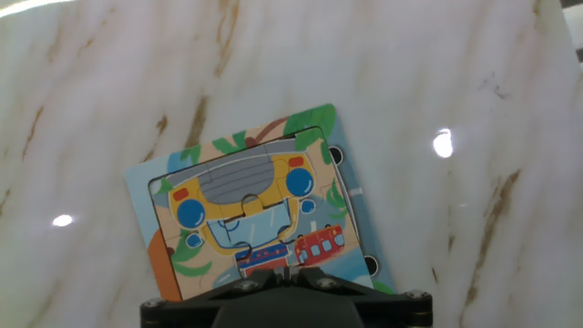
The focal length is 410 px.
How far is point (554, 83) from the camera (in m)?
0.284
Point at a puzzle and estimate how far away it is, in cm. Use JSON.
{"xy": [253, 195], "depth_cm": 27.3}
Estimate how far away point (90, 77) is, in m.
0.283
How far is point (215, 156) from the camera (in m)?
0.275
